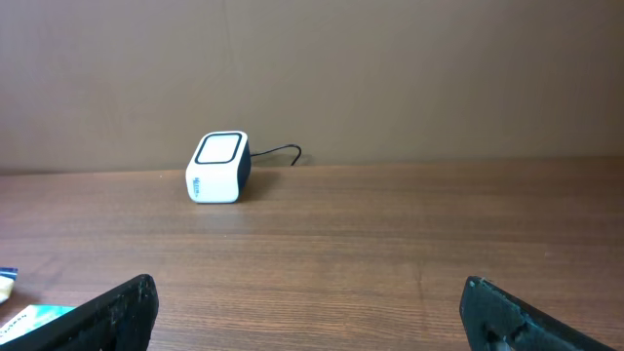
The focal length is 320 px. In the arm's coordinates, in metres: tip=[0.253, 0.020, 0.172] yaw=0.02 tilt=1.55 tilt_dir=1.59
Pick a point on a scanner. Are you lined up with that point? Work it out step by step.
Scanner: pixel (216, 168)
Spot straight below the gripper: below the image
Error right in the image ≈ -0.162 m
Error up in the image ≈ 0.393 m
Image right, in the arm's axes = (cos(yaw), sin(yaw)) = (cos(0.02), sin(0.02)) = (1.000, 0.020)
Image up, in the arm's axes = (-sin(yaw), cos(yaw)) = (-0.020, 1.000)
Move = error right × image right + error up × image up = -0.162 × (1.000, 0.020) + 0.393 × (-0.020, 1.000) = (-0.170, 0.390) m
Goal = tip + move = (0.253, 0.020) + (-0.170, 0.390) = (0.083, 0.410) m
Length of the move = √((-0.170)² + 0.390²) = 0.425 m
Lined up (within 0.02 m)? 0.425 ≥ 0.02, so no
